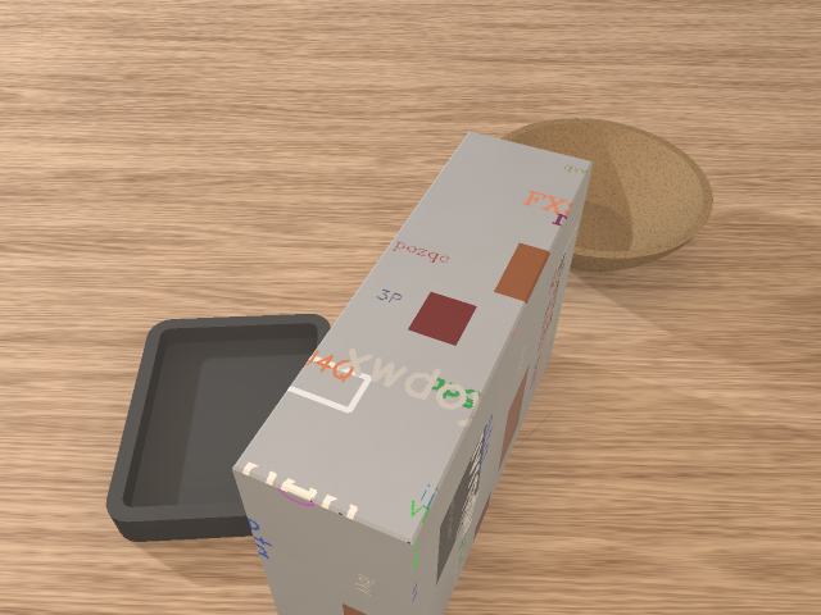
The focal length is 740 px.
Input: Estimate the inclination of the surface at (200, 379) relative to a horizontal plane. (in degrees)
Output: Around 0 degrees
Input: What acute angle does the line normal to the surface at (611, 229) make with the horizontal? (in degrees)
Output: Around 90 degrees
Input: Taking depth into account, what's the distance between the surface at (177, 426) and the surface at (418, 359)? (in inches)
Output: Around 6.1 inches
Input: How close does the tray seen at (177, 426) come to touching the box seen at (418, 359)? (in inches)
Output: Around 0.3 inches
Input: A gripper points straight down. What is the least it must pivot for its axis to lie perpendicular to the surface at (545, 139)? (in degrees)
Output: Around 62 degrees
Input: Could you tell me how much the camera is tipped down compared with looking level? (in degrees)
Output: Around 46 degrees
